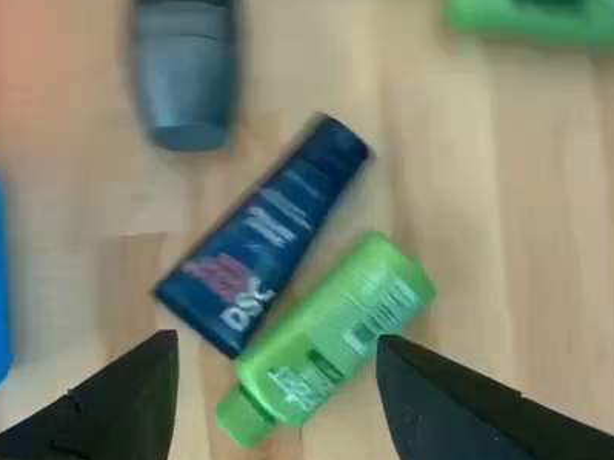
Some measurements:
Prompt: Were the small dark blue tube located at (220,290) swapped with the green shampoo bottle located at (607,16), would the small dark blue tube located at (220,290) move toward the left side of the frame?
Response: No

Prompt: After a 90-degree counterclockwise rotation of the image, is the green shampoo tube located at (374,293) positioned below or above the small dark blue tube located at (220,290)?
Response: Above

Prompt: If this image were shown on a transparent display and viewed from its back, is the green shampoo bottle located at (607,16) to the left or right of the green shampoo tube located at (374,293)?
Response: Left

